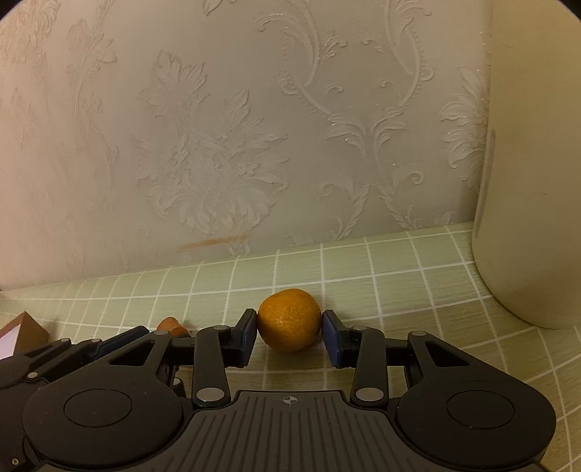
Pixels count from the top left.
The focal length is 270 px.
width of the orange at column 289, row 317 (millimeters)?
32 millimeters

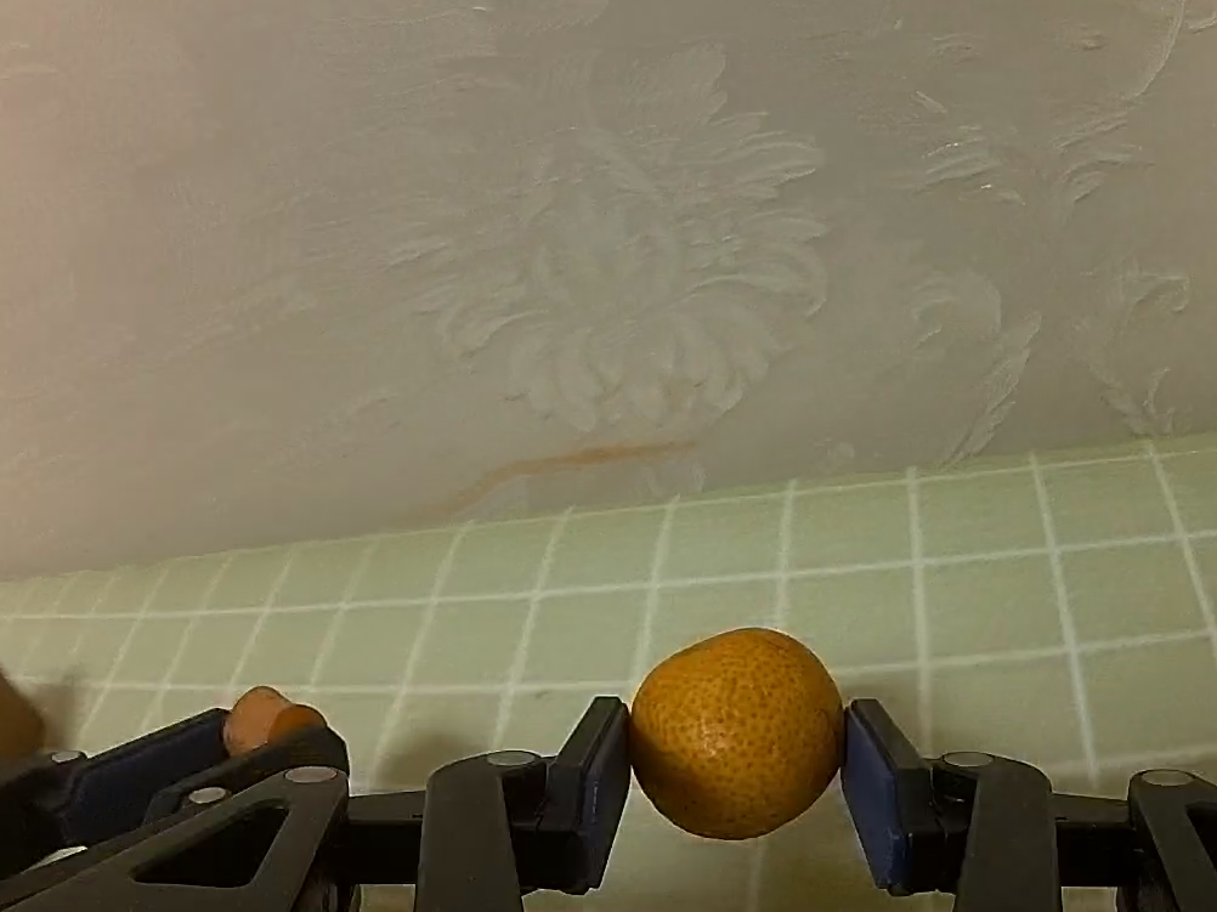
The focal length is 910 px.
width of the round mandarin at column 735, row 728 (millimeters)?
32 millimeters

